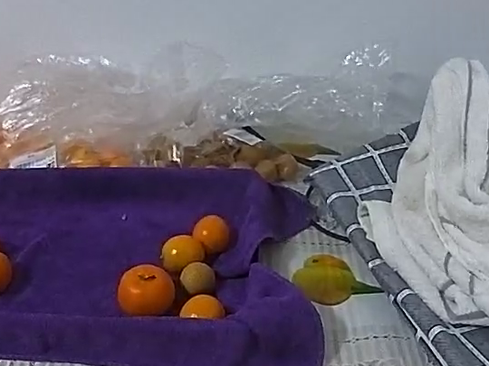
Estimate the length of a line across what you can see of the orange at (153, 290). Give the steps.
True size ≈ 4.3 cm
Opposite edges: (117, 290), (175, 290)
Apparent size = 175 − 117 = 58 px
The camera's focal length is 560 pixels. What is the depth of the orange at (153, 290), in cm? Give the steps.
Depth = focal length × true size / apparent size = 560 × 4.3 / 58 = 41.5 cm
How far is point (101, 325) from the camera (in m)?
0.365
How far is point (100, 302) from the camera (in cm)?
42.7
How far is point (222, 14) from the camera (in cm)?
58.0
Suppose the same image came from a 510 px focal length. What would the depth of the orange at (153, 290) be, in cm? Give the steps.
Depth = focal length × true size / apparent size = 510 × 4.3 / 58 = 37.8 cm
